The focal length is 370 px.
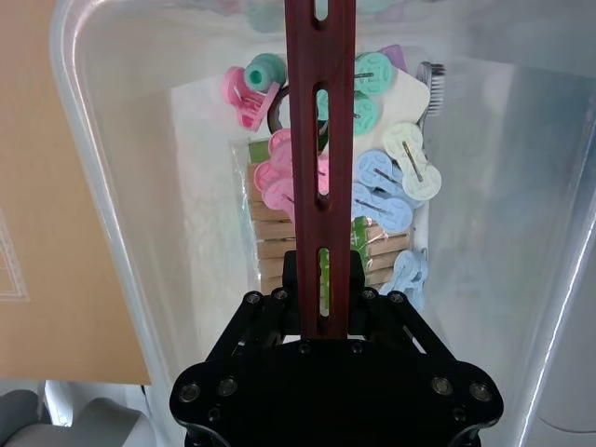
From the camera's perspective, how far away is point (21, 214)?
1.390 ft

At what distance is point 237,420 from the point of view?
0.323 ft

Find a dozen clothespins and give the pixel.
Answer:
(382, 177)

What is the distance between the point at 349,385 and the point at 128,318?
435 millimetres

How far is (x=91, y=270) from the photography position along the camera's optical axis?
0.446 metres

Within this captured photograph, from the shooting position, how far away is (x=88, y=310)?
1.533ft

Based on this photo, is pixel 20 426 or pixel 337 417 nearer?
pixel 337 417

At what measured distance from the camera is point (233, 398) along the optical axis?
0.105m

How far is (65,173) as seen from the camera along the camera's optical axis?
40.3 centimetres

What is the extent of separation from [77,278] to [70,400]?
1.242 feet

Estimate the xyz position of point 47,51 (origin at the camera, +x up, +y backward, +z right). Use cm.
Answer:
(17.1, -35.8, -24.6)

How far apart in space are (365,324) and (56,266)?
43.9 cm

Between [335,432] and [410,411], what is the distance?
22 millimetres

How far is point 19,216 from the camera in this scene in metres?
0.424

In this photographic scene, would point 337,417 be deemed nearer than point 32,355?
Yes

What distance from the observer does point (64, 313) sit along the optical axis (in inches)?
18.52

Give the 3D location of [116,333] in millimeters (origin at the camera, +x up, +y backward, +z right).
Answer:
(-145, -478, -236)

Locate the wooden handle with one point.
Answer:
(273, 230)

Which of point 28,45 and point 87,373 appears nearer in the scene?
point 28,45
